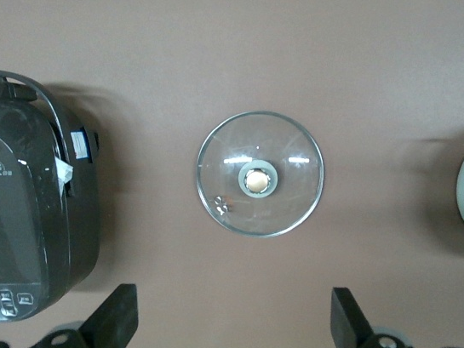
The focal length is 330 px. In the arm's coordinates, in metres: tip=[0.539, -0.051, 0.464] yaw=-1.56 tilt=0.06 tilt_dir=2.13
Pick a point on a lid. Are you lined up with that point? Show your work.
Lid: at (260, 174)
Spot straight below the gripper: (262, 188)
Gap right in the picture ≈ -0.003 m
Gap up in the picture ≈ 0.023 m
Picture right, in the arm's axes = (cos(yaw), sin(yaw)) = (cos(-1.56), sin(-1.56)) = (0.011, -1.000)
Picture up, in the arm's axes = (-sin(yaw), cos(yaw)) = (1.000, 0.011)
Move = gap right * picture right + gap up * picture up = -0.003 * (0.011, -1.000) + 0.023 * (1.000, 0.011) = (0.023, 0.003) m
New position = tip + move = (0.539, -0.051) + (0.023, 0.003) = (0.562, -0.048) m
Distance to move = sqrt(0.023^2 + 0.003^2) = 0.023 m
Lined up (within 0.02 m)? 0.023 >= 0.02, so no
